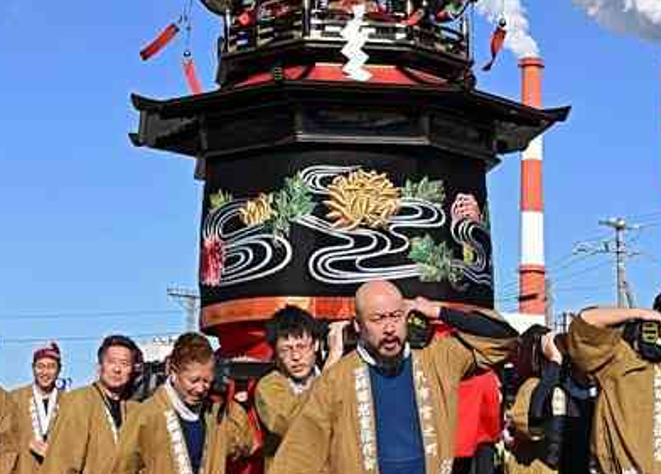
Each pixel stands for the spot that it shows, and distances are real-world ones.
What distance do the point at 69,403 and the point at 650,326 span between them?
387 cm

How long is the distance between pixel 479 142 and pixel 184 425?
10.6 m

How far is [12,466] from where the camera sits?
9.31 m

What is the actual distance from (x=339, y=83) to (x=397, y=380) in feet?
33.5

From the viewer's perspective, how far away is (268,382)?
7.90m

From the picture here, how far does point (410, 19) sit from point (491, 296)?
377 cm

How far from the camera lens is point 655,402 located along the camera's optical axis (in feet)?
20.6

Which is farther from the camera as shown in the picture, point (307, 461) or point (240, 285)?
point (240, 285)

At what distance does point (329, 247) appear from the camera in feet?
52.4

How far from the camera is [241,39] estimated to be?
17.4m

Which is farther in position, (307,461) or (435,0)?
(435,0)

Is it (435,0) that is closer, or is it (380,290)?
(380,290)

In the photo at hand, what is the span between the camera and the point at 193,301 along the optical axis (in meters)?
63.9

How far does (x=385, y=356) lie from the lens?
5976 millimetres

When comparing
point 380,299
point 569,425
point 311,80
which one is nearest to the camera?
point 380,299

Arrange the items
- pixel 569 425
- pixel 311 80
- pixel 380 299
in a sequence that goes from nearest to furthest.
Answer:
1. pixel 380 299
2. pixel 569 425
3. pixel 311 80

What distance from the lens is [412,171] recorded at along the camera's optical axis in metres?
16.2

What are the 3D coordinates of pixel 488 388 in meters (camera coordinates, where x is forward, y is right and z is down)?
(8.09, 0.97, 0.93)

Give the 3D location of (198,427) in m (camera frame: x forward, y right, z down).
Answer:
(6.99, -0.69, 1.00)

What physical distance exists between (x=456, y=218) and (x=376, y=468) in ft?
35.0

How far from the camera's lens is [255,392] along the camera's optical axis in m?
8.01

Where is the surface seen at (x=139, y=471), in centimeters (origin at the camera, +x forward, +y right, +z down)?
(694, -99, 122)

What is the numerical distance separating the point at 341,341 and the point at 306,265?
342 inches
